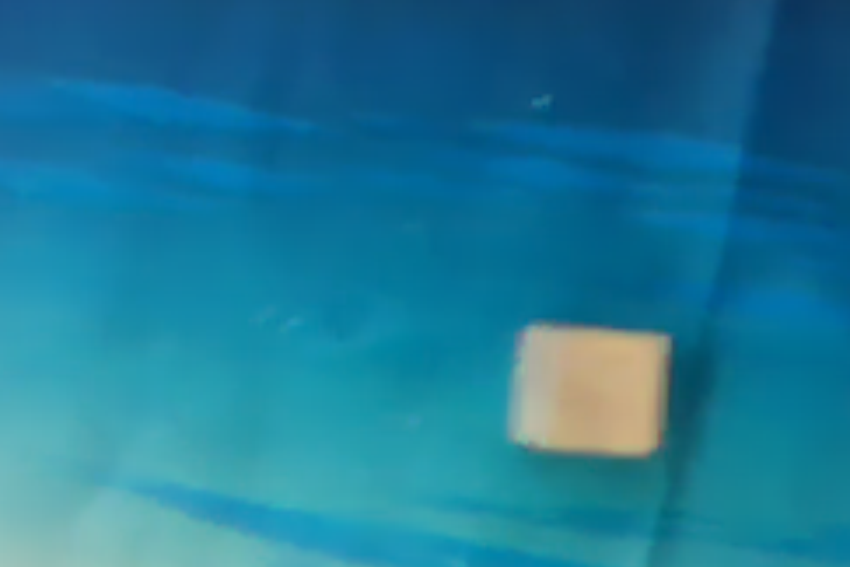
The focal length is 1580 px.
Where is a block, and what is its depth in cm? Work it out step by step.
Position in the image: (592, 369)
Edges: (517, 386), (667, 397)
Apparent size = sqrt((667 - 517)^2 + (397 - 386)^2) = 150 px
Real size: about 4.3 cm
Distance = focal length * real size / apparent size = 1580 * 4.3 / 150 = 45.3 cm
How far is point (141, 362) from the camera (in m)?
0.42
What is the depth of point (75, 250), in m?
0.41
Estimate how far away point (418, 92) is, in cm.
43.0
